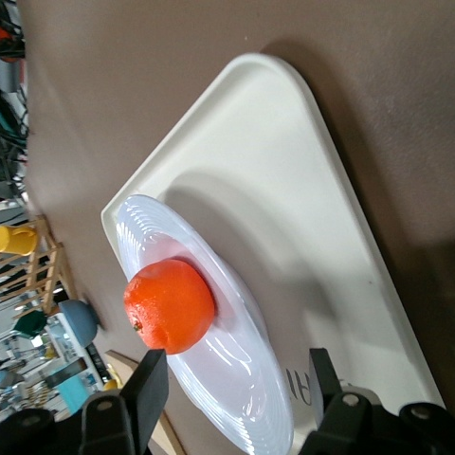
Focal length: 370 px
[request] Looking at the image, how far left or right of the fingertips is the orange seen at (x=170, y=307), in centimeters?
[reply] Close to 5.6 cm left.
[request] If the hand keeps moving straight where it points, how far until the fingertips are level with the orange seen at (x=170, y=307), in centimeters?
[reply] Something like 10.5 cm.
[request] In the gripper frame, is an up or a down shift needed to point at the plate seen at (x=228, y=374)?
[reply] You'd move down.
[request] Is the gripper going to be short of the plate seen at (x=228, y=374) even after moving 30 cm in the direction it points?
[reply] No.
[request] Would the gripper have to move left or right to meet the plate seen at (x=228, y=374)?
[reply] Left, judging by the image.
